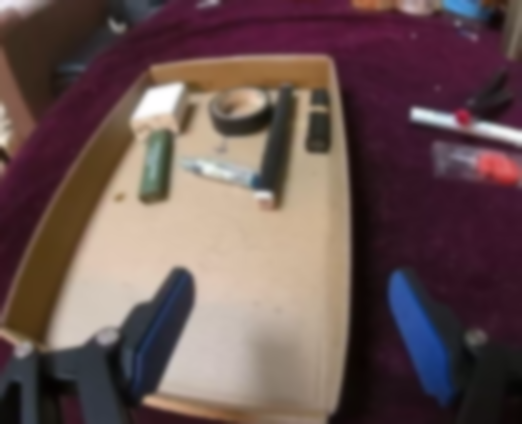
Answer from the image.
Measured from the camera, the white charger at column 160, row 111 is 26.5 cm away.
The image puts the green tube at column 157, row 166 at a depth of 23.9 cm.
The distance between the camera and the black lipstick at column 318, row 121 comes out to 24.4 cm.
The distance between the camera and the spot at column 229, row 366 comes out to 15.4 cm.
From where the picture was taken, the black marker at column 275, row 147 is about 23.4 cm away.
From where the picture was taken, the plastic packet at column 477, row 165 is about 20.3 cm away.
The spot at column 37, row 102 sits 105.3 cm from the camera.
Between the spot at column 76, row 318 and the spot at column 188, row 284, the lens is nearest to the spot at column 188, row 284.
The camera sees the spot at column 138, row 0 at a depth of 126.6 cm.
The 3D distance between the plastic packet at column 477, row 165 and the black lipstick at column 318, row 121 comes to 13.6 cm.
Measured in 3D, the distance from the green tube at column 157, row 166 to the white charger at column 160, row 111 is 6.1 cm.
